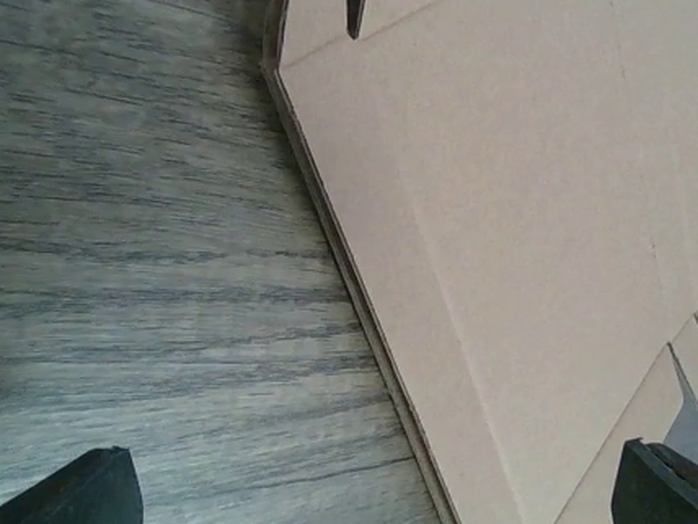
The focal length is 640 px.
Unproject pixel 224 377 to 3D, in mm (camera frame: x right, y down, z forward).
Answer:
(-27, 26, 143)

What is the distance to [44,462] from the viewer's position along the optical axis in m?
0.118

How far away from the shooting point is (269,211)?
149 mm

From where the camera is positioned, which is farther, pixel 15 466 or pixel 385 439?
pixel 385 439

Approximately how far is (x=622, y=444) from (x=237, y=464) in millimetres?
194

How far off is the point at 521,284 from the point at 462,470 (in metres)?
0.064

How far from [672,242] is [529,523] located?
0.147m

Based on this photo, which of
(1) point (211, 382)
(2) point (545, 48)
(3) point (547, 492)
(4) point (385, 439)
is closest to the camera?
(1) point (211, 382)

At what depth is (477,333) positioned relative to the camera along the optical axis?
200 millimetres

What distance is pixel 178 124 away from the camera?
0.132 metres

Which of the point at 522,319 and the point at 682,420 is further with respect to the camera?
the point at 682,420

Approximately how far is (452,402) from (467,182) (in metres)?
0.066

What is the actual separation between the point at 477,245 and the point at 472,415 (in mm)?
53

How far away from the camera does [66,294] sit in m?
0.119

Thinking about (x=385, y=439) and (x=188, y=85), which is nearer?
(x=188, y=85)

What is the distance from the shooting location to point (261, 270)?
0.486 ft

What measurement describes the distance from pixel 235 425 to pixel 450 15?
12.3 cm

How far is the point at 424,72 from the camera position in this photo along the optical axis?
6.82 inches

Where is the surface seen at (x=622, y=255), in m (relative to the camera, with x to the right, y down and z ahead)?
(0.114, -0.003, 0.261)

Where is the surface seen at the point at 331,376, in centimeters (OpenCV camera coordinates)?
(-0.4, 2.9, 16.5)

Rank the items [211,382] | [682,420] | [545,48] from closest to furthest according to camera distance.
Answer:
1. [211,382]
2. [545,48]
3. [682,420]

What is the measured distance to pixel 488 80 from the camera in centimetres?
19.3

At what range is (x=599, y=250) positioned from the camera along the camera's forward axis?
248mm
